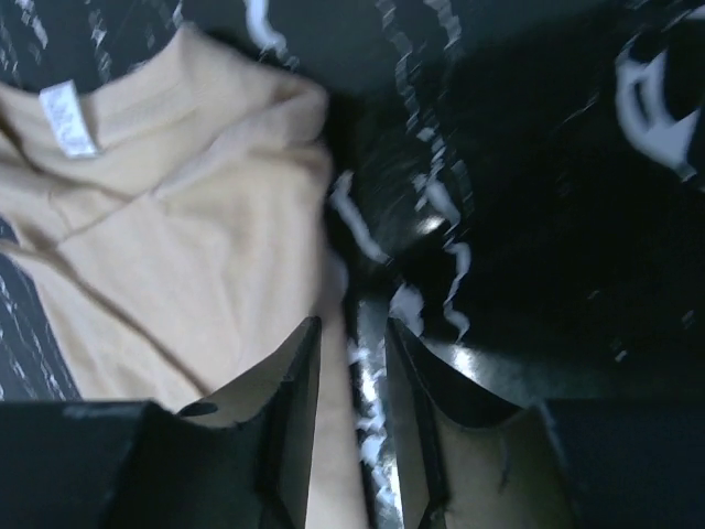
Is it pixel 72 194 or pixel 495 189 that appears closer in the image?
pixel 495 189

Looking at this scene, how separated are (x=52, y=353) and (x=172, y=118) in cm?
27.6

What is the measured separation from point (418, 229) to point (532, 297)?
0.04 m

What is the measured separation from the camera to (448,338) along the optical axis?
0.473 ft

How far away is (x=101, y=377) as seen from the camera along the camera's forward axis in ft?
0.91

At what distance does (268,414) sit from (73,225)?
0.21m

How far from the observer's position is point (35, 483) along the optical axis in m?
0.03

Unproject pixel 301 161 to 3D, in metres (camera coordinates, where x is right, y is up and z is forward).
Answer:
(-0.017, 0.034, 0.134)

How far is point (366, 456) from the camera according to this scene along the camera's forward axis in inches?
7.41

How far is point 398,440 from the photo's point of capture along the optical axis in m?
0.11

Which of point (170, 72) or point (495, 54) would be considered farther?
point (170, 72)

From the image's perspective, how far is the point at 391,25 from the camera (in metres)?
0.12

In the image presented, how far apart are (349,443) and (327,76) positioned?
0.476 feet

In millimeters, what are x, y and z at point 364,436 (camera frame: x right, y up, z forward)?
(3, -72, 184)

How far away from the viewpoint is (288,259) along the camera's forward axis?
15.1 cm

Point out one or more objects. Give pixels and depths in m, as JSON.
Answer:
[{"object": "label", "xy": [63, 120], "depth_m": 0.196}]

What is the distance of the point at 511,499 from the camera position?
4.0cm

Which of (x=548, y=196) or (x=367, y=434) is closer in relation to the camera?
(x=548, y=196)
